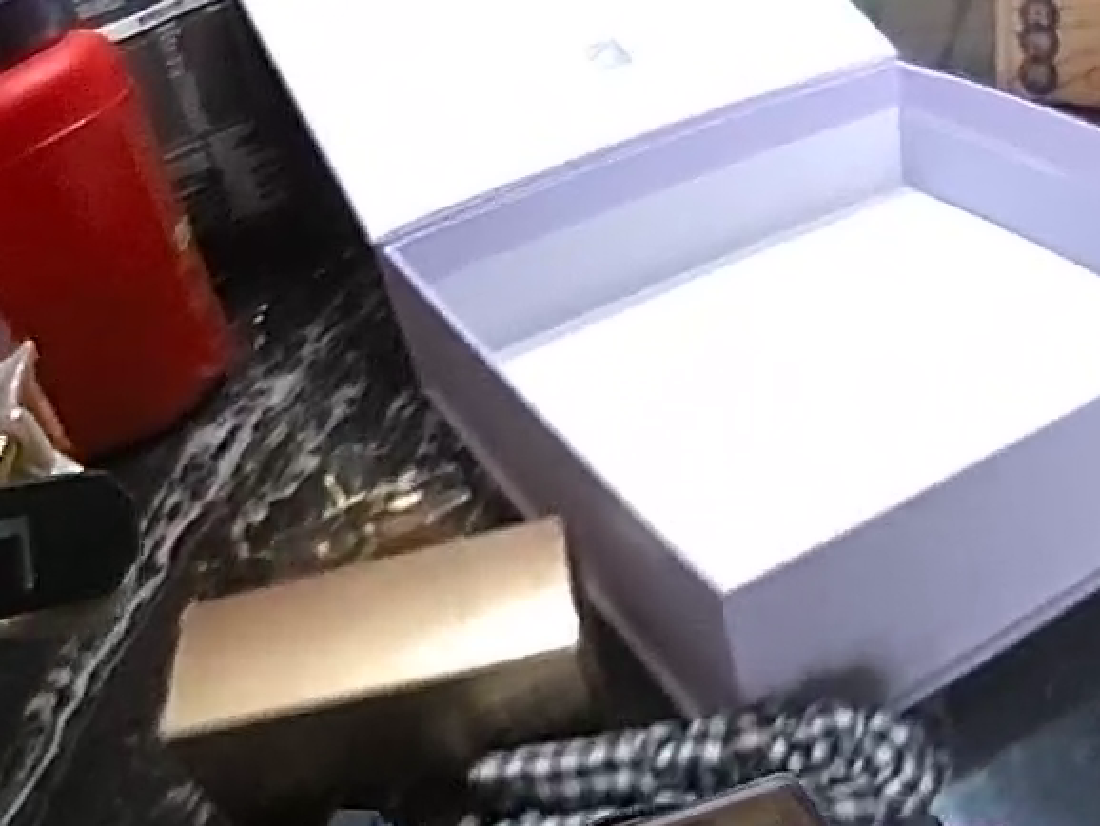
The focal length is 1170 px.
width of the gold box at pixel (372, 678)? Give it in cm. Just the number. 5.3
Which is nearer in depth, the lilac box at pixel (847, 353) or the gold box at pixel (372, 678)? gold box
